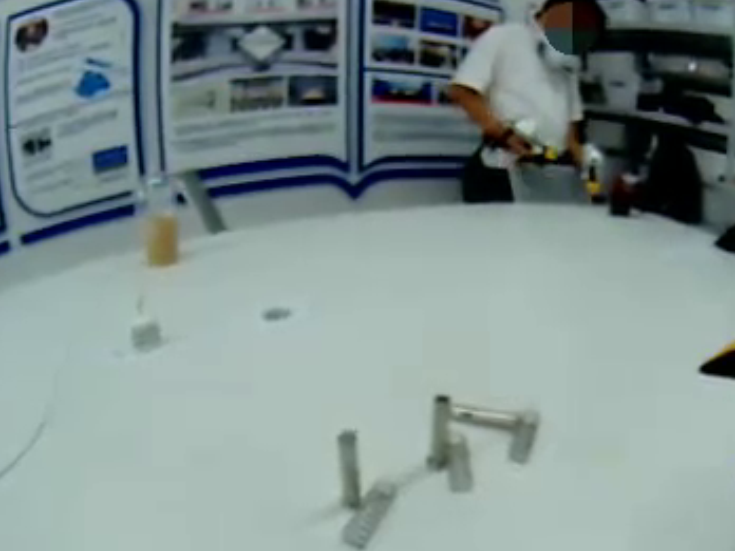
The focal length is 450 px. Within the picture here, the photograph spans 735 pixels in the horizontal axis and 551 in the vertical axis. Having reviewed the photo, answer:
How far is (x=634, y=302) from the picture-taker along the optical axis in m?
0.62

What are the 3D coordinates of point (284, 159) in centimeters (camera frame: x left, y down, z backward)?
(42.9, -61.2, -224.8)

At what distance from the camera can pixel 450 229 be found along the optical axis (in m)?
1.04

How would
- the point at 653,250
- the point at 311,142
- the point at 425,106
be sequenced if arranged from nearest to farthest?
1. the point at 653,250
2. the point at 311,142
3. the point at 425,106

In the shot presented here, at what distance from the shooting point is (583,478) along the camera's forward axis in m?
0.28

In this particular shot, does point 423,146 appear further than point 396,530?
Yes

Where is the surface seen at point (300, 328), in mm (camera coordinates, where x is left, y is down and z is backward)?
(80, 62, -535)

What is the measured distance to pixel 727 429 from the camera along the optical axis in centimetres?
31.4

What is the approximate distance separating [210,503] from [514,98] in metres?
1.66

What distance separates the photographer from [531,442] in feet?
1.04

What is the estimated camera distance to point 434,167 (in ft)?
8.69

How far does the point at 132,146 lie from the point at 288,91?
80.2cm

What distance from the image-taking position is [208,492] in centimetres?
27.9

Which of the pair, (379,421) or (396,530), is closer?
(396,530)

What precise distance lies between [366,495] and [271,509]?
0.07m

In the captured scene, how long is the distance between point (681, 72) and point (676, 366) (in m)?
3.68

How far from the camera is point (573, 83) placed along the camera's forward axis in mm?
1591
